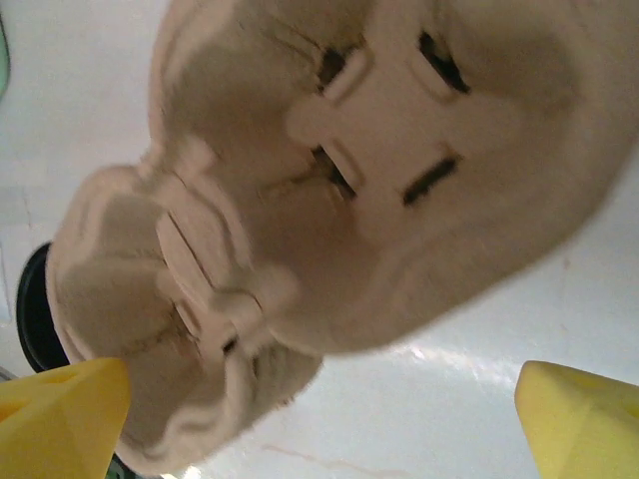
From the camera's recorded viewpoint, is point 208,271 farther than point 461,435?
No

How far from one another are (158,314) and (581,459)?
0.167 m

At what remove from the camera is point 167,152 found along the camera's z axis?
0.122m

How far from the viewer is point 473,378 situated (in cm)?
16.0

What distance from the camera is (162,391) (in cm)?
16.7

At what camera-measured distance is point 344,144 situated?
0.503 ft

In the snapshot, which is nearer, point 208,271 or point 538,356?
point 208,271

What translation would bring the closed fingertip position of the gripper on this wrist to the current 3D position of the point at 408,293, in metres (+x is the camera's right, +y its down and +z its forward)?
(0.021, -0.021, 0.001)

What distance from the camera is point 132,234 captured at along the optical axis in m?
0.155

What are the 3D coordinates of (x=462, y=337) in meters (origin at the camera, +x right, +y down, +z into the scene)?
(0.059, 0.040, 0.160)

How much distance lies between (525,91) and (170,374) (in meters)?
0.174

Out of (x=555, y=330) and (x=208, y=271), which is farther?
(x=555, y=330)

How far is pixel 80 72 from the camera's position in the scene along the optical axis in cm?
29.9

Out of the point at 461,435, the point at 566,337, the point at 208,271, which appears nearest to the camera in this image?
the point at 208,271

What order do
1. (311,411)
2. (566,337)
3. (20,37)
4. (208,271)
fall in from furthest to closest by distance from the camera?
(20,37) → (311,411) → (566,337) → (208,271)

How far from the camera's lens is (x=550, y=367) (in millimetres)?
86

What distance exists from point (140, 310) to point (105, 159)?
0.556 ft

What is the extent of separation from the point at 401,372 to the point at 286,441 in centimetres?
9.5

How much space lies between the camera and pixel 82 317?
0.169 meters

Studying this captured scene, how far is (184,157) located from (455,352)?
130mm

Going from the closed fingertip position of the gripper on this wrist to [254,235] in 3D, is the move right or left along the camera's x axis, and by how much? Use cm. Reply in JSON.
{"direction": "left", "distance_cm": 2.0}

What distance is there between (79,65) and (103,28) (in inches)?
1.70

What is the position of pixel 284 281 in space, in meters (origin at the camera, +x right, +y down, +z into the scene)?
(-0.010, 0.013, 0.117)

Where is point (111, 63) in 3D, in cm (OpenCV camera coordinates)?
(-14.6, -12.4, 27.4)

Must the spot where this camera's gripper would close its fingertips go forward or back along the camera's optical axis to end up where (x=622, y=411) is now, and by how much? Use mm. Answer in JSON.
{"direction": "back", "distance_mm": 26}

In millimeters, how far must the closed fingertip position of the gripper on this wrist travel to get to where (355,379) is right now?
107

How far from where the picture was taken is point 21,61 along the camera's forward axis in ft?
1.161
